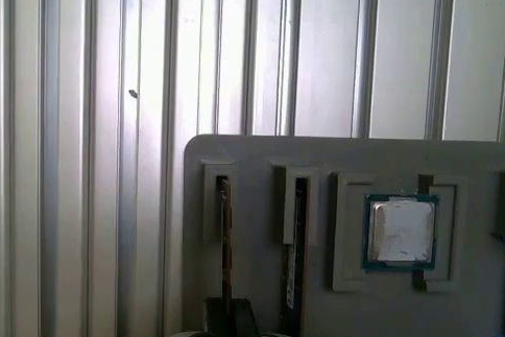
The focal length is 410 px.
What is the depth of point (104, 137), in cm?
20.7
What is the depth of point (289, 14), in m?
0.205
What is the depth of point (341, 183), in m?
0.196
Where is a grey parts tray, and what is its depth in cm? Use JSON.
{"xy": [430, 316], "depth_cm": 21.3}
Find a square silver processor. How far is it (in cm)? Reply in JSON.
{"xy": [402, 220], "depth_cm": 19.5}
